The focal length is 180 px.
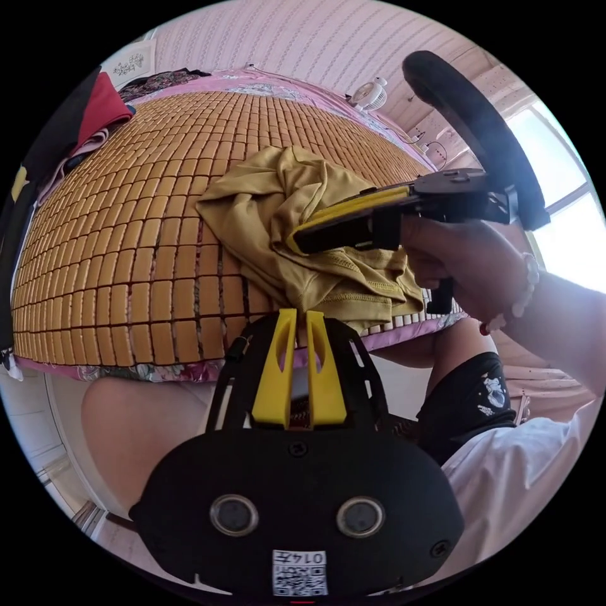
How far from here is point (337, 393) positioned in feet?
0.226

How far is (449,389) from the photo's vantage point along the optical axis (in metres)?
0.262

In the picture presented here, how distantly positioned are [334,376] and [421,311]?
285mm

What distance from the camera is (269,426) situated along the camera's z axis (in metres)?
0.059

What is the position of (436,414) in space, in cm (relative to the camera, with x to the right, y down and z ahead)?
(24.9, 20.3, 24.9)

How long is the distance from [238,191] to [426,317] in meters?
0.356

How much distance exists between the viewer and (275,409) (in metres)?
0.062

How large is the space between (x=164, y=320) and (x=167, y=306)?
0.045 feet

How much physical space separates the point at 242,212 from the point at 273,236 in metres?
0.047

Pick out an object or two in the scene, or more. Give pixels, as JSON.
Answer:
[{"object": "bamboo mat", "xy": [126, 240]}, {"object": "deep yellow short sleeve shirt", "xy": [252, 208]}, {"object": "small white fan", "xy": [372, 95]}]

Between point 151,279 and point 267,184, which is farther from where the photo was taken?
point 267,184

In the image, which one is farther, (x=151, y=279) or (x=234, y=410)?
(x=151, y=279)

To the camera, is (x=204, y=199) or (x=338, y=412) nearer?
(x=338, y=412)

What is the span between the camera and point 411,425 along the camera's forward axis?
298 millimetres

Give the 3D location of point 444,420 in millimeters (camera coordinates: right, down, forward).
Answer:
(253, 205, 228)

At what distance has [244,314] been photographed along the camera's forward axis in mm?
173

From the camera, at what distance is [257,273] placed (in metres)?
0.177

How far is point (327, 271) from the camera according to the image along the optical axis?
0.574 ft
